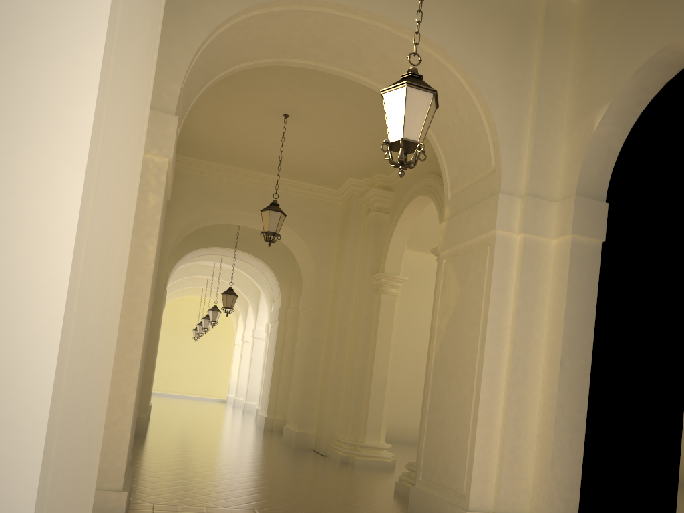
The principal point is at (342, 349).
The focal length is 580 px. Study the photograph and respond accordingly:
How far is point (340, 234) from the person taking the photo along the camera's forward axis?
14.9m

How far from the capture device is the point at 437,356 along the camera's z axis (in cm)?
766

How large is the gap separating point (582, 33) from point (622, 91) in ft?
4.03

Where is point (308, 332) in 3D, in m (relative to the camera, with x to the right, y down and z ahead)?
(-0.86, -0.43, 14.86)

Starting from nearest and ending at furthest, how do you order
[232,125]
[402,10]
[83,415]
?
[83,415] → [402,10] → [232,125]

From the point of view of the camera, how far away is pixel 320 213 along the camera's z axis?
1490 centimetres

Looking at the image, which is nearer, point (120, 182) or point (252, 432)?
point (120, 182)

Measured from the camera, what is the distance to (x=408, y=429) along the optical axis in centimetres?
2028

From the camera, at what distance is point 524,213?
659 cm

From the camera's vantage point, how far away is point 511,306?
6.67 metres

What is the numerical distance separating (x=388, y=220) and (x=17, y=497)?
507 inches

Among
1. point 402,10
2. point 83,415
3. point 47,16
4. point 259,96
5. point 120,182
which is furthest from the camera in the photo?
point 259,96

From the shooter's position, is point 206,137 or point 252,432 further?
point 252,432

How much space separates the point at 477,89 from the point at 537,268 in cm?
214

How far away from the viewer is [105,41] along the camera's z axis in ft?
4.01

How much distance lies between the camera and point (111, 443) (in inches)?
212

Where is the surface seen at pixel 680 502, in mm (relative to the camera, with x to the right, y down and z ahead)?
(7363, 3326, 12731)

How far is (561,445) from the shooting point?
6.33 meters

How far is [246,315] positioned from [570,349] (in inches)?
1041

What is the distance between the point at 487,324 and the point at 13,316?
5.89 meters

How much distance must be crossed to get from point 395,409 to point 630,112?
14712 mm

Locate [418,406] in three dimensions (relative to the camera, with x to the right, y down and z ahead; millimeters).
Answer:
(2670, 1977, 20420)

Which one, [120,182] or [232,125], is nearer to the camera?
[120,182]
